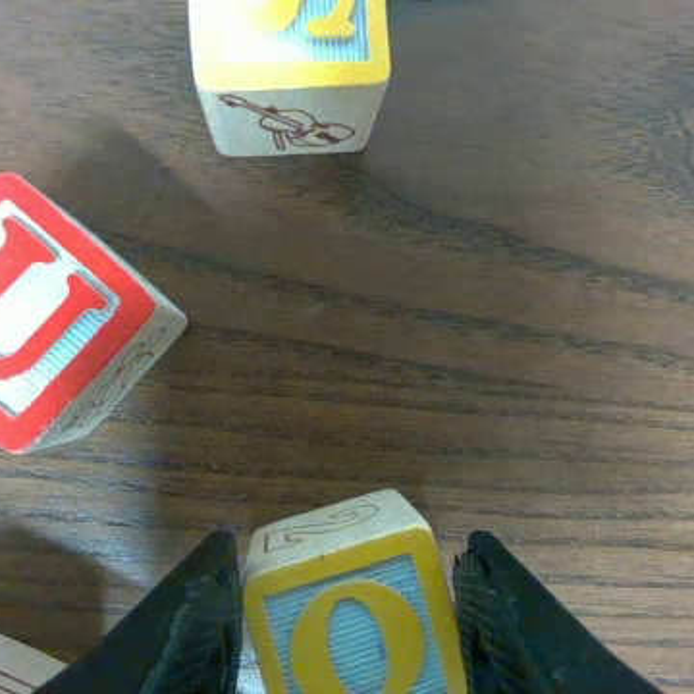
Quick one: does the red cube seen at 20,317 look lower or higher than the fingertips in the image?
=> The red cube seen at 20,317 is higher in the image.
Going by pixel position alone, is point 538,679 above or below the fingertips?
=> In the 2D image, point 538,679 is below the fingertips.
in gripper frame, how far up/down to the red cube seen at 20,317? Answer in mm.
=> It's 38 mm up in the gripper's frame.
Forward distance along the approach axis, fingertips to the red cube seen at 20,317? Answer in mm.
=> That'd be 10 mm.
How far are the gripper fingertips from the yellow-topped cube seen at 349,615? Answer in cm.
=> That's about 0.8 cm.
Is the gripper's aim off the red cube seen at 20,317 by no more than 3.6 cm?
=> No
